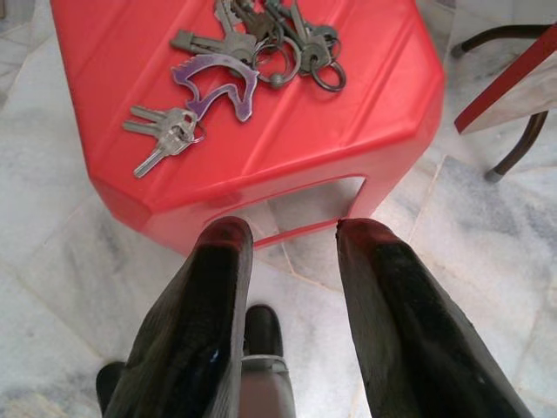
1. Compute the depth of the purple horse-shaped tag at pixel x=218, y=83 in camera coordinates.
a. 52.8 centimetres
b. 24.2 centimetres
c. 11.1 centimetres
b
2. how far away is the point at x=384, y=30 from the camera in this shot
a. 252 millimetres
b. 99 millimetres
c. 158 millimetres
a
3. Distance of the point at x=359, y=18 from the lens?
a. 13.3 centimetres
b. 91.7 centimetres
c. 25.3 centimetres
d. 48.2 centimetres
c
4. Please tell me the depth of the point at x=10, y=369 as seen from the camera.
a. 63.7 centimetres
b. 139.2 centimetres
a
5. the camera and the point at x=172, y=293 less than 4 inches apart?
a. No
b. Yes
b
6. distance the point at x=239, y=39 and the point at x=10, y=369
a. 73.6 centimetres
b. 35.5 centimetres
a
